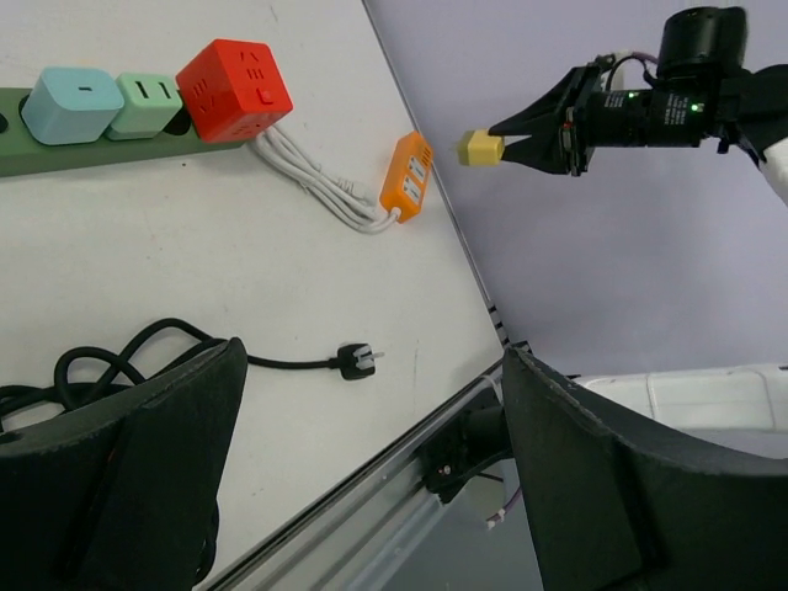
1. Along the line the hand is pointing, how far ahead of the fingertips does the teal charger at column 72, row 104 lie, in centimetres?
About 18.5 centimetres.
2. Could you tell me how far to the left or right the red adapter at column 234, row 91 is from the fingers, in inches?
Left by 4.7 inches.
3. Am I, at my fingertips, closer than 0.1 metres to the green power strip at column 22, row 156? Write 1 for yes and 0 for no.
0
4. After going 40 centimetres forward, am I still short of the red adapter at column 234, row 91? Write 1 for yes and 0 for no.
0
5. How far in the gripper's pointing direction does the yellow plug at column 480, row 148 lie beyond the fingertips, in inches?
About 15.0 inches.
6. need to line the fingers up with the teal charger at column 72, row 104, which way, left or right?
Left.
